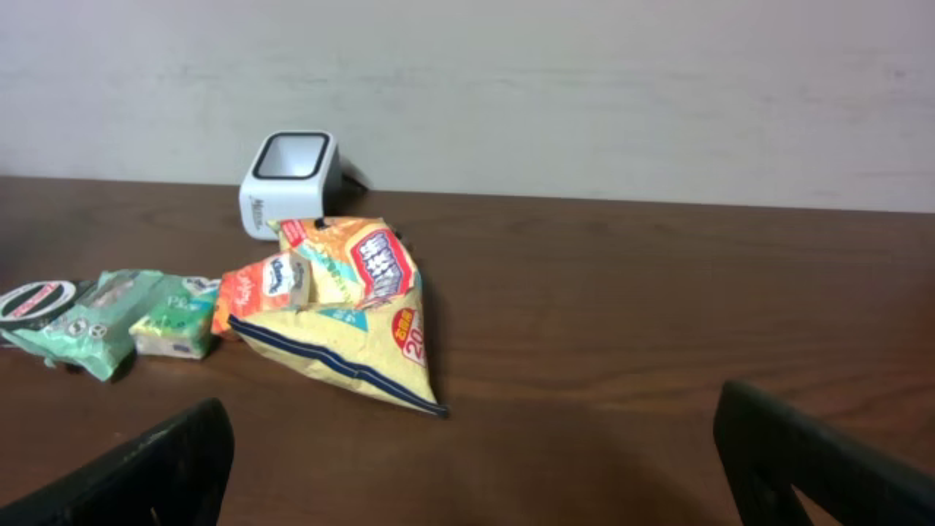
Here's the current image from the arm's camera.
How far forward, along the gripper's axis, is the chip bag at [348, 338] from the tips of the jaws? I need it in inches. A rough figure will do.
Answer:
6
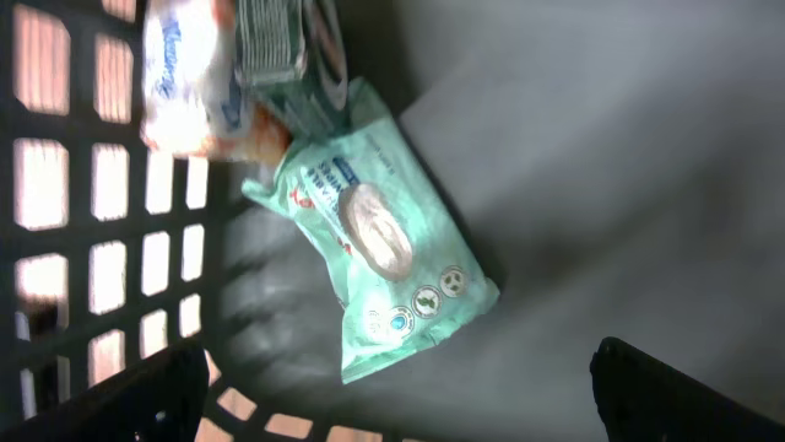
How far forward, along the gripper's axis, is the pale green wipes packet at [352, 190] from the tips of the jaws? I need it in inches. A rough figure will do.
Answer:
4
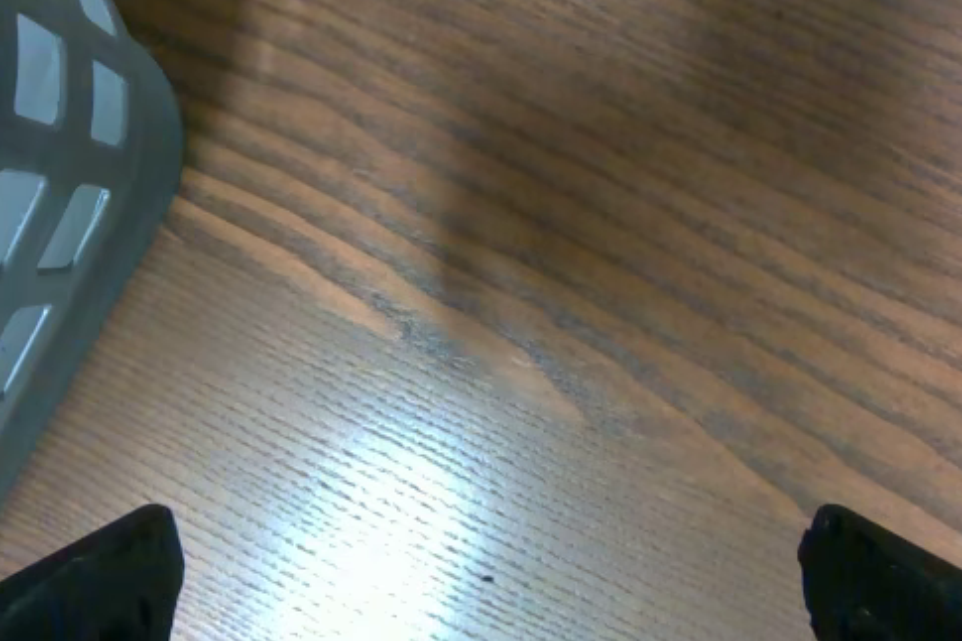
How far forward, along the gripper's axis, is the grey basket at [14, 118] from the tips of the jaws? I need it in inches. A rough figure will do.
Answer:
2
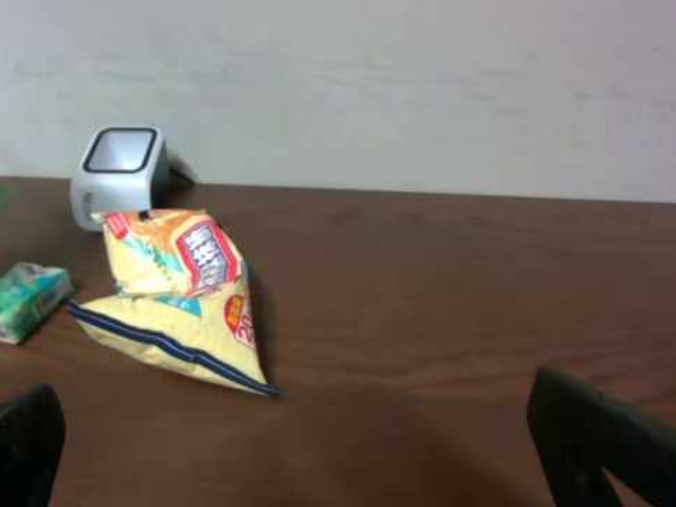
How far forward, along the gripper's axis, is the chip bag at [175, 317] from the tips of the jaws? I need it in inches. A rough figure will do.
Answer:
6
